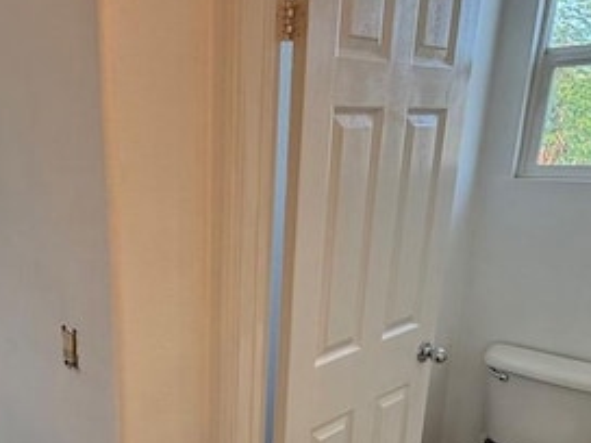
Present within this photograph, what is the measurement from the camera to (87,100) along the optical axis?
1.01 metres

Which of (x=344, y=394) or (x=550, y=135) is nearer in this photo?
(x=344, y=394)

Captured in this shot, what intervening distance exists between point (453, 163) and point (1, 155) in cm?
123

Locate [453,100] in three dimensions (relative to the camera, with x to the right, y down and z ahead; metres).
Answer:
(0.38, -0.30, 1.75)

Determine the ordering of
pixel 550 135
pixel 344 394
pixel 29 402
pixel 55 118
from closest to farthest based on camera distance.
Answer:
pixel 55 118
pixel 29 402
pixel 344 394
pixel 550 135

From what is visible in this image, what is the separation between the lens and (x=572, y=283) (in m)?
2.37

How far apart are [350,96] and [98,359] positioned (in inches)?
31.1

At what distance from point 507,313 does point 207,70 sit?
1.76m

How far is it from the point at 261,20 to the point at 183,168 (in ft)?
1.00

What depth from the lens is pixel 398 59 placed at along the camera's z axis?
59.7 inches

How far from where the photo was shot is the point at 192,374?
1.25 metres

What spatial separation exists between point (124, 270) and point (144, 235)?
0.26ft

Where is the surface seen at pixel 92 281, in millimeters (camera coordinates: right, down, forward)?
(-399, 115, 1066)

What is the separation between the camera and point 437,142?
1740 millimetres

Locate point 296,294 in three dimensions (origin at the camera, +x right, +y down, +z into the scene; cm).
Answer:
(-1, 17, 131)

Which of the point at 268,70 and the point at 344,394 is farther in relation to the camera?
the point at 344,394

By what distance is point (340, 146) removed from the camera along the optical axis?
138 centimetres

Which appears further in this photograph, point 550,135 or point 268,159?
point 550,135

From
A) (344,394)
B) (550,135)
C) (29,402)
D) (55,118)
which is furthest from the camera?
(550,135)

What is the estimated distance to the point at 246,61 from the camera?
3.84 feet

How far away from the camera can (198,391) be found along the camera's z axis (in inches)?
50.0

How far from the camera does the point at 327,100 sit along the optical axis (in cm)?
131

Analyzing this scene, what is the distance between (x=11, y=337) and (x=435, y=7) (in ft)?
4.37
